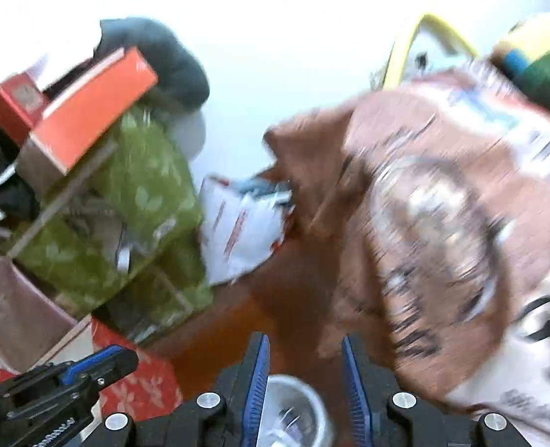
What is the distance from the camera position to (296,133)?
0.431 meters

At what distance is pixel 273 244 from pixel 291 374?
0.407 meters

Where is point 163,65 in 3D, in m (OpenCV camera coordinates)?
(-0.275, -0.394, 0.641)

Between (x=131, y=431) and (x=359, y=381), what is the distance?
0.226 feet

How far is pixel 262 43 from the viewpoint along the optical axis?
88.5cm

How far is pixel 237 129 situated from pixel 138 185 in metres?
0.576

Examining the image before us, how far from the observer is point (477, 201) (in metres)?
0.261

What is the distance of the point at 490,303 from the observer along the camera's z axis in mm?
211

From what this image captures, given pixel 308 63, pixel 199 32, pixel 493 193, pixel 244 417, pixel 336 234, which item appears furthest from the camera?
pixel 308 63

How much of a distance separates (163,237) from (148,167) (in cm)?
15.7

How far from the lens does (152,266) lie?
75.3cm

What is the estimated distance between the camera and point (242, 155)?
1106mm

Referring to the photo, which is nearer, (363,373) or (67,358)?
(363,373)

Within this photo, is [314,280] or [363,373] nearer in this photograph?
[363,373]

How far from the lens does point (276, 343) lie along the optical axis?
74.4cm

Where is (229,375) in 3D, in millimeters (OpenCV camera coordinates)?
(-16, 48, 89)

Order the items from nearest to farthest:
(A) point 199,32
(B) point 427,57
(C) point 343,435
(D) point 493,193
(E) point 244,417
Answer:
(E) point 244,417, (D) point 493,193, (C) point 343,435, (A) point 199,32, (B) point 427,57

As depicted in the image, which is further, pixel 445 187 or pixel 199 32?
pixel 199 32

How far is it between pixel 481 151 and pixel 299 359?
61.4 cm

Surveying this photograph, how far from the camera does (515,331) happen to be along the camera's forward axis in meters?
0.177

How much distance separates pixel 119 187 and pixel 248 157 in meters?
0.651

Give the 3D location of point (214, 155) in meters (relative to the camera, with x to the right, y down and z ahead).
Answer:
(-0.218, -0.249, 1.072)

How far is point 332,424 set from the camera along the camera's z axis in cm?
55.0
